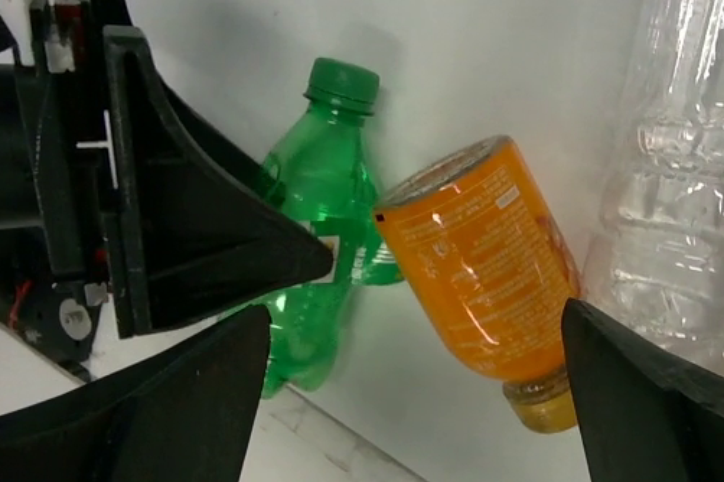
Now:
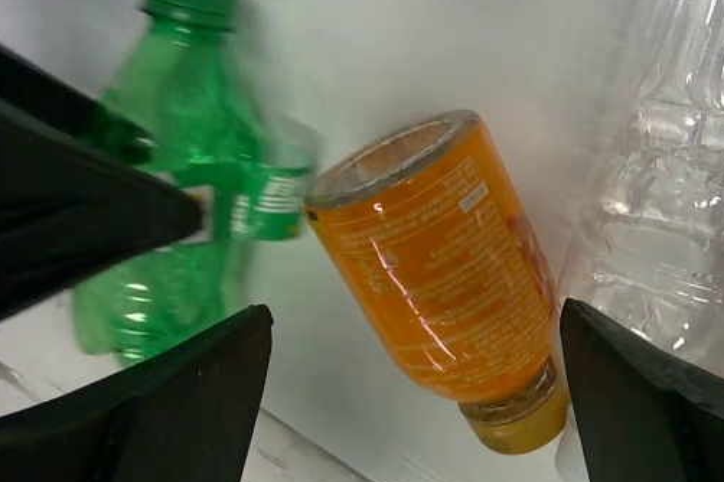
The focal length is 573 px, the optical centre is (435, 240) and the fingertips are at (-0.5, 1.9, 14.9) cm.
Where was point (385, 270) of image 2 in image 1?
[438, 258]
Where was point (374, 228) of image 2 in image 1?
[428, 223]
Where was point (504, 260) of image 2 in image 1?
[534, 249]
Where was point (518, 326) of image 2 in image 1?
[549, 306]
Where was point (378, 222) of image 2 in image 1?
[431, 217]
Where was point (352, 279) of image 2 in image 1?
[411, 268]
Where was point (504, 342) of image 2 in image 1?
[537, 319]
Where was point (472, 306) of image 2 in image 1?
[509, 287]
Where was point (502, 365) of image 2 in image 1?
[537, 340]
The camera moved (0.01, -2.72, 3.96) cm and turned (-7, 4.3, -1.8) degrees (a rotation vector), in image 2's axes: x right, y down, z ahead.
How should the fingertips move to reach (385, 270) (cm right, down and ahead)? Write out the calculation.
Same point in image 1: (438, 258)
Lens distortion: small
Without the rotation = (438, 258) rotated by (7, -4.3, 1.8) degrees = (395, 187)
Disparity in y = 187 - 270 = -83 px
Pixels from centre = 187 - 240 = -53 px
Depth = (focal length * move down - pixels from centre * move ahead) / disparity = (573 * (-2.72) - (-53) * 3.96) / (-83) = (-1558.56 - (-209.88)) / (-83) = -1348.68 / (-83) = 16.2 cm
Right of the camera = (x - centre x) * depth / focal length = (385 - 435) * 16.2 / 573 = -1.4 cm
Down from the camera = (y - centre y) * depth / focal length = (270 - 240) * 16.2 / 573 = 0.8 cm
From the fingertips = (right, down, depth) - fingertips = (-1.4, 0.8, 16.2) - (-0.5, 1.9, 14.9) = (-0.9, -1.1, 1.3) cm
Would the fingertips close on that exact spot? no
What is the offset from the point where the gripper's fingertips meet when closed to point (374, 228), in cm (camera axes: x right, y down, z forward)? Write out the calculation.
Same point in image 1: (428, 223)
Lens distortion: small
Without the rotation = (428, 223) rotated by (7, -4.3, 1.8) degrees = (386, 151)
Disparity in y = 151 - 228 = -77 px
Pixels from centre = 151 - 240 = -89 px
Depth = (focal length * move down - pixels from centre * move ahead) / disparity = (573 * (-2.72) - (-89) * 3.96) / (-77) = (-1558.56 - (-352.44)) / (-77) = -1206.12 / (-77) = 15.7 cm
Right of the camera = (x - centre x) * depth / focal length = (374 - 435) * 15.7 / 573 = -1.7 cm
Down from the camera = (y - centre y) * depth / focal length = (228 - 240) * 15.7 / 573 = -0.3 cm
From the fingertips = (right, down, depth) - fingertips = (-1.7, -0.3, 15.7) - (-0.5, 1.9, 14.9) = (-1.2, -2.2, 0.8) cm
Would the fingertips close on that exact spot? no
